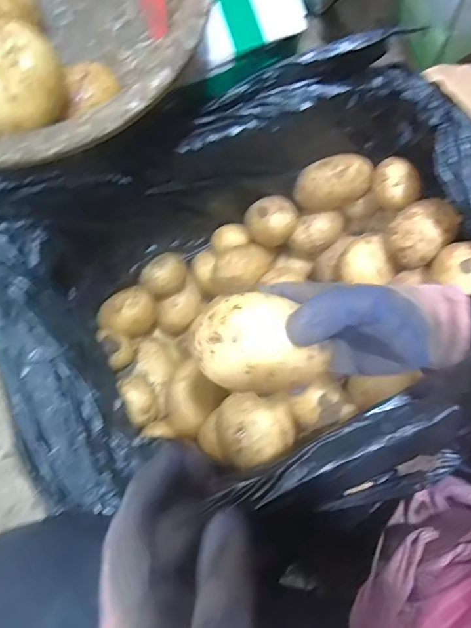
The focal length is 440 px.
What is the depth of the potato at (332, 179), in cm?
55.2
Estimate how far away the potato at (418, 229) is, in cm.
52.7
